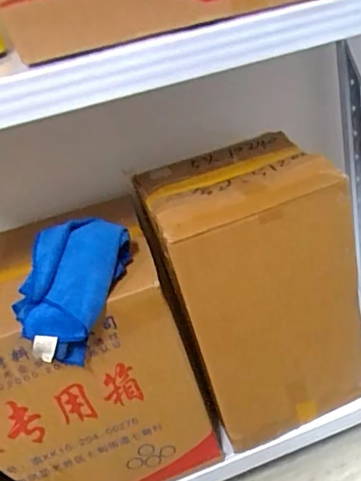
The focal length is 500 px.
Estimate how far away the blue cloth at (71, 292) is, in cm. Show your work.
Edge pixels: (98, 218), (37, 358)
Actual size ~ 23.8 cm
Apparent size = sqrt((98 - 37)**2 + (358 - 218)**2) = 153 px
Depth = focal length * actual size / apparent size = 500 * 23.8 / 153 = 77.8 cm
